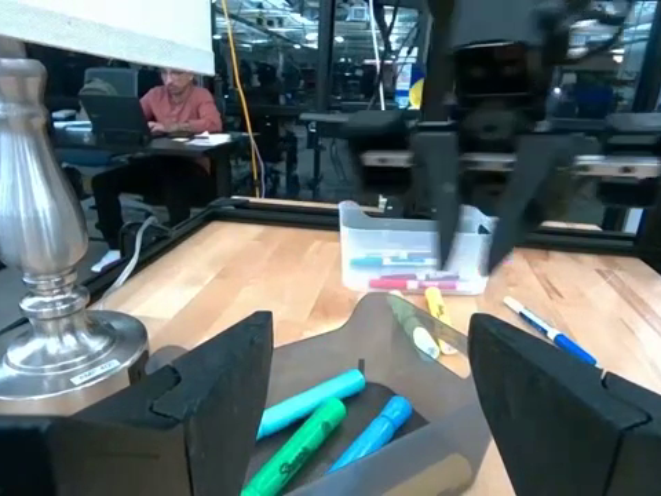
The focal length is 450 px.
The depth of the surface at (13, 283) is 2330 millimeters.
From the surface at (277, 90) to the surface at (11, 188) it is 3389 millimeters.
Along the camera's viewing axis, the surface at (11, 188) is 284 millimeters out.
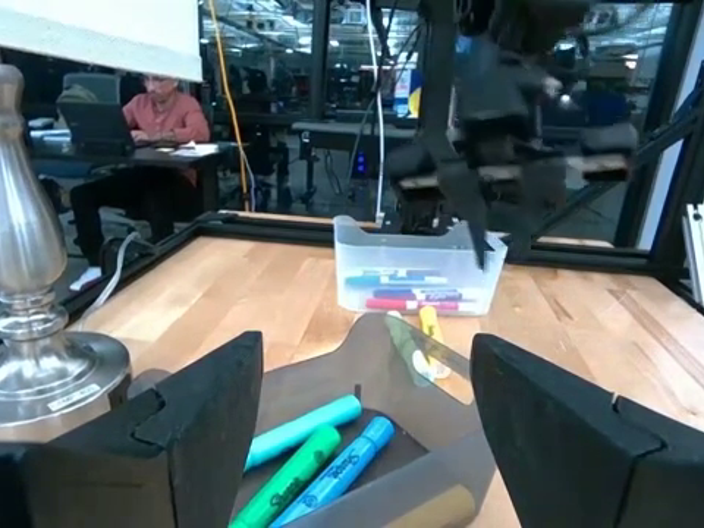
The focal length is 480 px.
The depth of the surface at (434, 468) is 238 millimeters.
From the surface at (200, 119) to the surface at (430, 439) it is 2293 millimeters.
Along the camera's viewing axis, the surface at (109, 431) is 58 millimeters out.
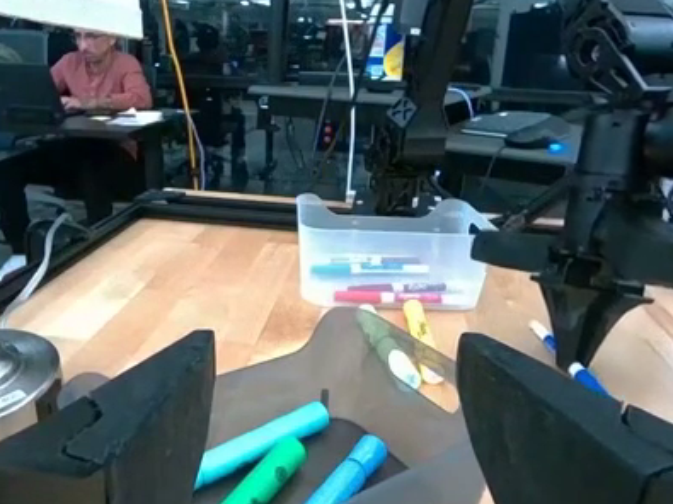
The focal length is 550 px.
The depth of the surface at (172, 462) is 74 millimeters.
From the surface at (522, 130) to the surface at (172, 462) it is 1203 millimeters.
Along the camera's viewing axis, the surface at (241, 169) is 3522 millimeters out.
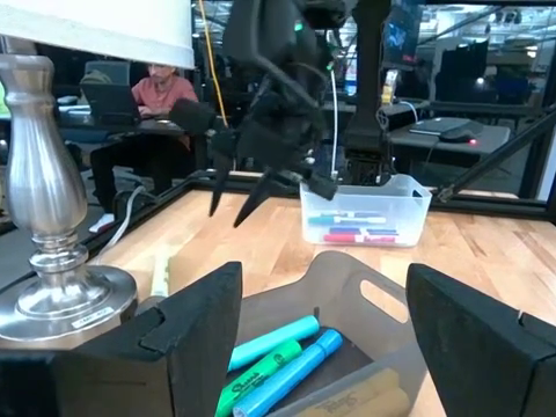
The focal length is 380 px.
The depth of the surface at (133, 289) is 372 millimeters.
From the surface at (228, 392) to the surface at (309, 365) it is 71 millimeters.
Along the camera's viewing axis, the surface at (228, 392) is 286 millimeters out.
